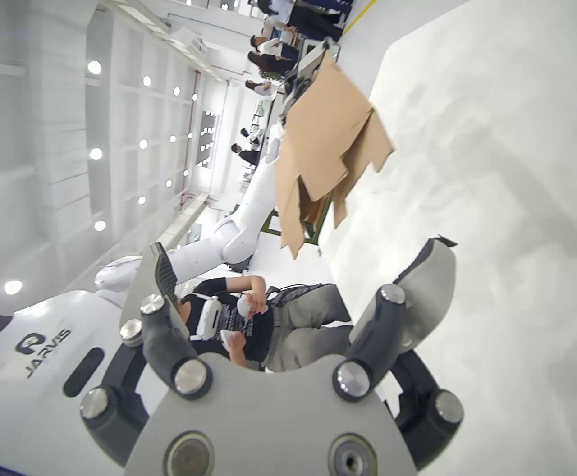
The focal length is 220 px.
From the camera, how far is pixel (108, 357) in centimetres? 30.9cm.
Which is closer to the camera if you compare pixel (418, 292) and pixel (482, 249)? Pixel (418, 292).
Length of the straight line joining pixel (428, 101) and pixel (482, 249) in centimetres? 27.1cm.
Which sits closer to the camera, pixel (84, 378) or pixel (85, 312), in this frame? Pixel (84, 378).
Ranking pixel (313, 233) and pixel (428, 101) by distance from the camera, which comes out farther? Pixel (313, 233).
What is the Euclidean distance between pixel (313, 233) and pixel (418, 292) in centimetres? 115.2cm.
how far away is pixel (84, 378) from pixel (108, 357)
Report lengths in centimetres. 4.0cm.
